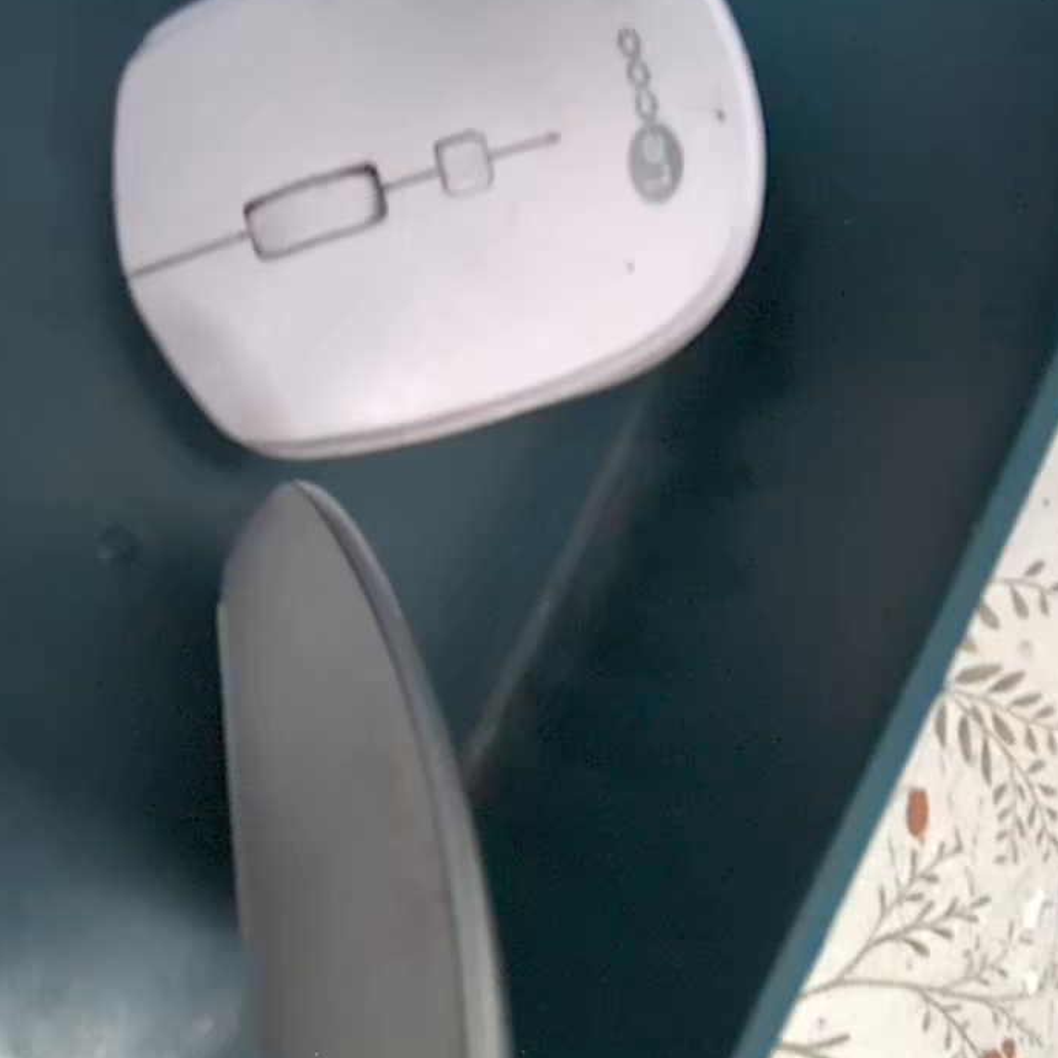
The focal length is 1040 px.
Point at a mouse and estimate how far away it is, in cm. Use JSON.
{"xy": [435, 139], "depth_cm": 12.7}
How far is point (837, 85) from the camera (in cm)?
14.8
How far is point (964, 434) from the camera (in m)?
0.127
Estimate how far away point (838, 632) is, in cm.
12.9
